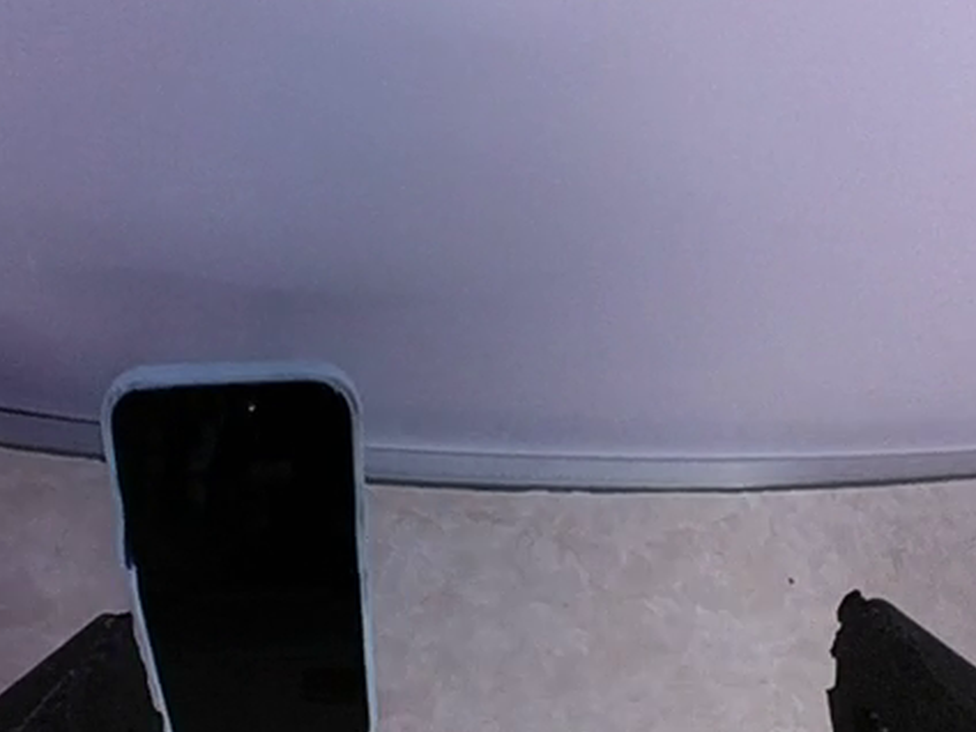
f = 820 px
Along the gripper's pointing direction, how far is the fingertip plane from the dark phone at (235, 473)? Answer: 11.0 cm
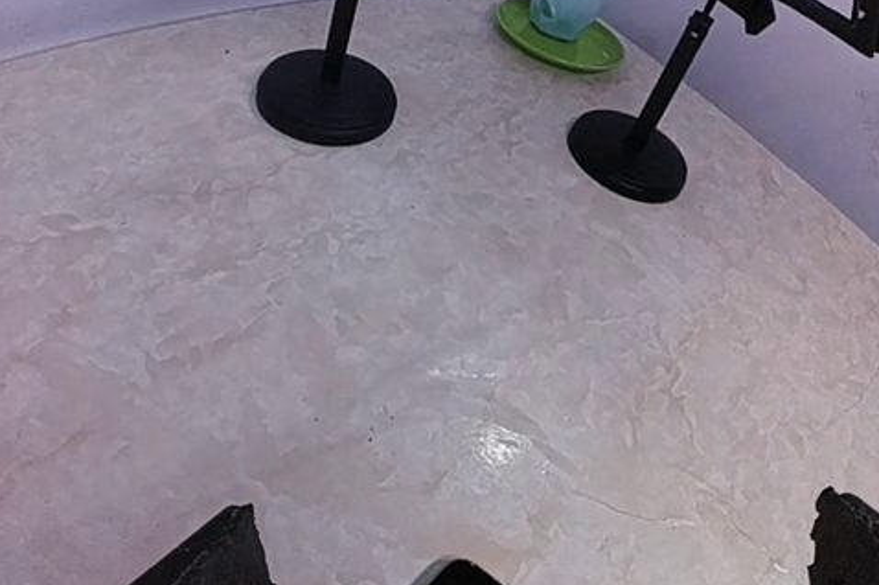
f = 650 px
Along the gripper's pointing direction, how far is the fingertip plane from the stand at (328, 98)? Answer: 40.0 cm
